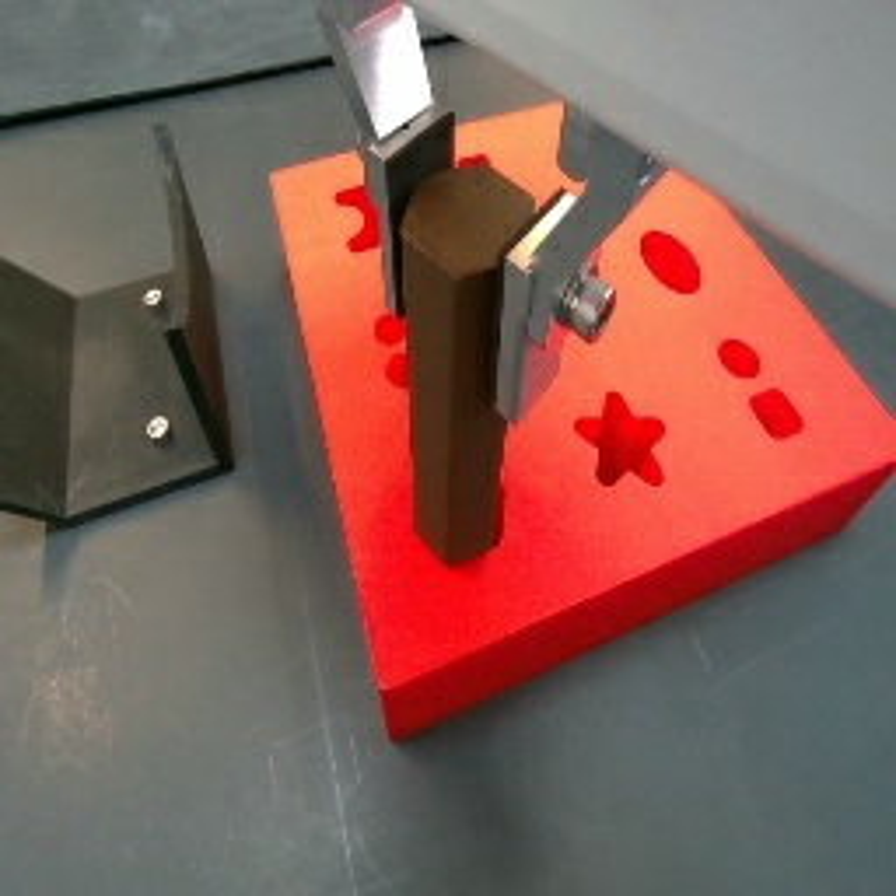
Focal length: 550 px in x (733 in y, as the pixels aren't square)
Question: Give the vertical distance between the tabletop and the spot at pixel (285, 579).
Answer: It's 0 millimetres up.

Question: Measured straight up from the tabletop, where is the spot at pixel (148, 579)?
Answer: Its height is 0 millimetres.

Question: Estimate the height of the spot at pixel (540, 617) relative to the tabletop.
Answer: It's 49 millimetres up.

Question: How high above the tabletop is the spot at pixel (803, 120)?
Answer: It's 194 millimetres up.

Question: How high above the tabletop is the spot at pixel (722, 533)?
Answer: It's 49 millimetres up.

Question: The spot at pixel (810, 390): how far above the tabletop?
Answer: Its height is 49 millimetres.

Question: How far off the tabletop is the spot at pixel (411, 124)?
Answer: Its height is 154 millimetres.

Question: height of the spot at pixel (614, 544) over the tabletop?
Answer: It's 49 millimetres up.

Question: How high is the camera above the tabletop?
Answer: The camera is at 225 millimetres.

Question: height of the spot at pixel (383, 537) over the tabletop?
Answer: It's 49 millimetres up.

